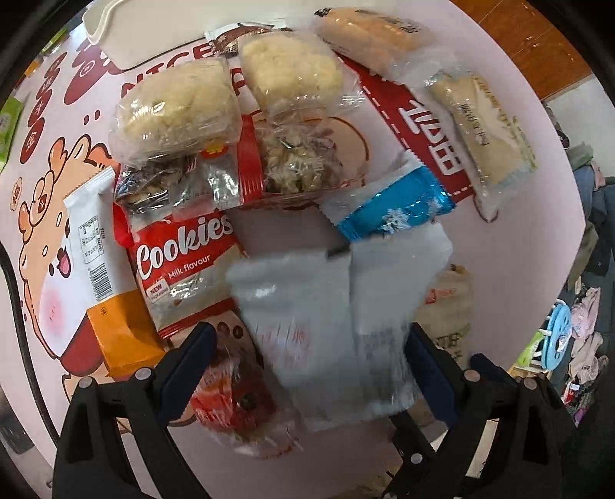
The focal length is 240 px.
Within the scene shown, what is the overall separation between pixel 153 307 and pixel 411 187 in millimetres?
156

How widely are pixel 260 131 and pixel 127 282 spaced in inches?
4.46

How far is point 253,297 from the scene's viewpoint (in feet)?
0.307

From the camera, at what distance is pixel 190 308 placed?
0.111 m

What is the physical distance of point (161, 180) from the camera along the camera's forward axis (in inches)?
3.62

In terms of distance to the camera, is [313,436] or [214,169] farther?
[313,436]

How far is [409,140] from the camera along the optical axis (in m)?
0.147

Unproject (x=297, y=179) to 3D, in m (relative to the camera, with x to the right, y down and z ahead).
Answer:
(-0.003, -0.034, 0.094)

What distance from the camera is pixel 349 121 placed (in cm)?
14.1

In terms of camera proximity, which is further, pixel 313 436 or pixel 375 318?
pixel 313 436

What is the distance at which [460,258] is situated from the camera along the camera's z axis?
150mm

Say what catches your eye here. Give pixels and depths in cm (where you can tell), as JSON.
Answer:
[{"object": "blurred white packet", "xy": [327, 326], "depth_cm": 8.8}, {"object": "white-and-orange packet", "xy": [96, 268]}, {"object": "clear-wrapped red snack", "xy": [238, 402]}]

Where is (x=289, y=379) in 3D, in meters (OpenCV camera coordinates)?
(-0.007, 0.051, 0.092)

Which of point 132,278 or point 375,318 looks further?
point 132,278

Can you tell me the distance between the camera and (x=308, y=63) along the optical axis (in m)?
0.109

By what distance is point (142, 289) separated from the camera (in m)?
0.109

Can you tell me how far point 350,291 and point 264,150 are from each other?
7.2cm

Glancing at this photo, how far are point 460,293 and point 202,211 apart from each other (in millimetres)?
163
